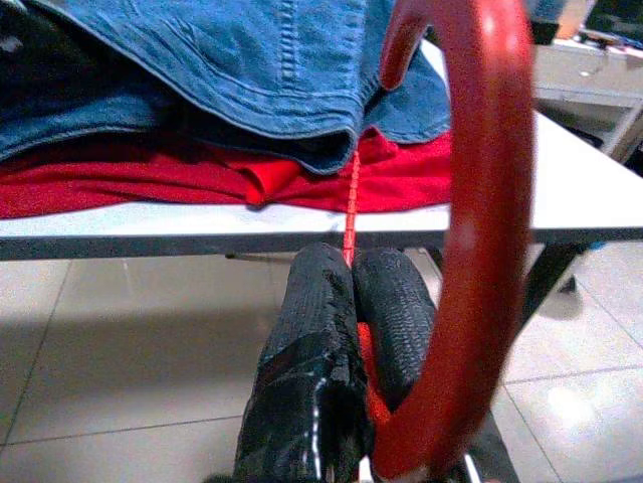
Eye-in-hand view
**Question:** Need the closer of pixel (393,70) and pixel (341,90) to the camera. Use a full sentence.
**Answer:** When pixel (393,70) and pixel (341,90) are compared by distance to the camera, the closer is pixel (393,70).

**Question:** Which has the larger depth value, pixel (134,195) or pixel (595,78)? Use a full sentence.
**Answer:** Between pixel (134,195) and pixel (595,78), the greater distance from the camera belongs to pixel (595,78).

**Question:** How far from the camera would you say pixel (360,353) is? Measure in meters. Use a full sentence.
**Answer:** In this image, the depth of pixel (360,353) is roughly 0.061 meters.

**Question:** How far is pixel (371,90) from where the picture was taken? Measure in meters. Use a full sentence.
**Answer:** Looking through the camera, pixel (371,90) is about 0.318 meters away.

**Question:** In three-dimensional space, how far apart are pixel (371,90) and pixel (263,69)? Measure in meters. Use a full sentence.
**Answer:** Going straight from pixel (371,90) to pixel (263,69) covers 0.110 meters.

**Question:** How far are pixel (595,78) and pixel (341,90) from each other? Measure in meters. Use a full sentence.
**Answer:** A straight line from pixel (595,78) to pixel (341,90) would be 1.129 meters long.

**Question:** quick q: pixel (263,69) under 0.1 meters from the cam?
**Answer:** No

